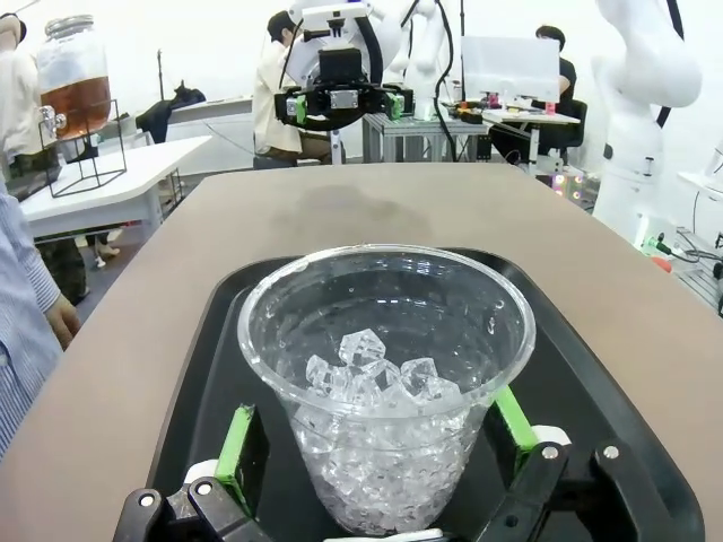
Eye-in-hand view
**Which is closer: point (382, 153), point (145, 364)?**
point (145, 364)

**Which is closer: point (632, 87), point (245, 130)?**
point (632, 87)

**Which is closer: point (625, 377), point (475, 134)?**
point (625, 377)

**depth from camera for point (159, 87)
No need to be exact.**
3.1 metres

